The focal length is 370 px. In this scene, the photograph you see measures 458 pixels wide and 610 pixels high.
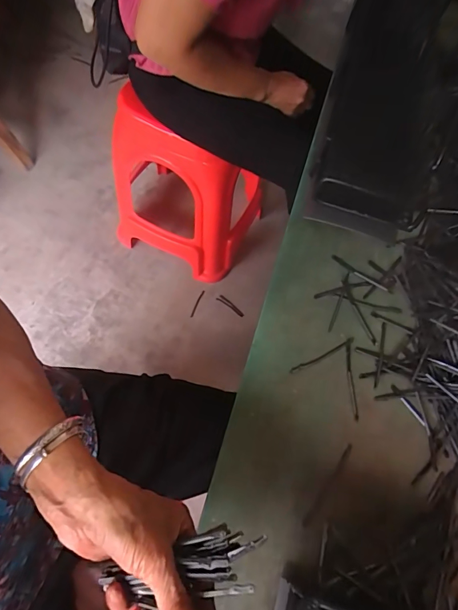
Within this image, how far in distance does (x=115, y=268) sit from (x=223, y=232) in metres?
0.370

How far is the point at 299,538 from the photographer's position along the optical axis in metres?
0.381

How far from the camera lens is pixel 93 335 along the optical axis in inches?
42.37

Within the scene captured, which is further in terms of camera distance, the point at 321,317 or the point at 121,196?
the point at 121,196

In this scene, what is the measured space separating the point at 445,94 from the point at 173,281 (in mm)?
811

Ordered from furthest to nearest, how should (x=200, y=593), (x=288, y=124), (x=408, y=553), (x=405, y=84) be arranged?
(x=288, y=124), (x=405, y=84), (x=408, y=553), (x=200, y=593)

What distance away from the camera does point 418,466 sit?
0.421m

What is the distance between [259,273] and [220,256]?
0.145m

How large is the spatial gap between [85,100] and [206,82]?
1116 mm

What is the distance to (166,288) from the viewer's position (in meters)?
1.151

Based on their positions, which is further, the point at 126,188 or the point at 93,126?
the point at 93,126

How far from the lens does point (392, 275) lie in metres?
0.528

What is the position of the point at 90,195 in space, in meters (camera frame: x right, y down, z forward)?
(-0.490, -0.389, 1.316)

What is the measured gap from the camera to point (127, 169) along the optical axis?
0.961 meters

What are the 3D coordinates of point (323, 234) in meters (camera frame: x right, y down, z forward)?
(0.137, -0.103, 0.541)

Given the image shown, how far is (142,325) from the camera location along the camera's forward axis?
3.595 ft

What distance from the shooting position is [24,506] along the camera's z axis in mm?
339

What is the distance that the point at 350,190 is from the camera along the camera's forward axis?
19.01 inches

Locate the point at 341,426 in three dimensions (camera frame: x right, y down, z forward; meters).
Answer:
(0.130, 0.141, 0.431)

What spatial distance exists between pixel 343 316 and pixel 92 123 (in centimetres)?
146.4

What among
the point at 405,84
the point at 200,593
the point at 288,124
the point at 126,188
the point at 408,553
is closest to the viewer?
the point at 200,593

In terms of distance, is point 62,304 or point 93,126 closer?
point 62,304

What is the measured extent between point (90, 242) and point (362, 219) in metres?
0.943
